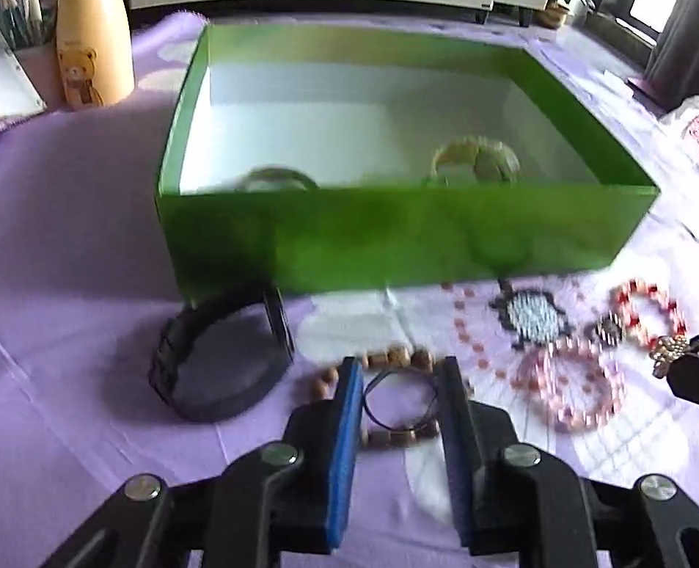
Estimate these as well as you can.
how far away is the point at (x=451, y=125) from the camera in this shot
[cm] The point at (x=451, y=125) lies at roughly 36.3 cm from the camera.
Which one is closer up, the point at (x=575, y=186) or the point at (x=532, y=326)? When the point at (x=575, y=186) and the point at (x=532, y=326) are compared by distance to the camera, the closer is the point at (x=575, y=186).
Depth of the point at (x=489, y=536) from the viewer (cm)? The estimated depth of the point at (x=489, y=536) from the camera is 6.6 cm.
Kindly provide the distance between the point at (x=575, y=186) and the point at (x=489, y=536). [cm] The direct distance between the point at (x=575, y=186) and the point at (x=489, y=536) works out to 19.1 cm.
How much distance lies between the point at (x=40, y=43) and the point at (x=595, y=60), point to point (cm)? The estimated distance from the point at (x=595, y=60) to the point at (x=40, y=43) is 251.9 cm.
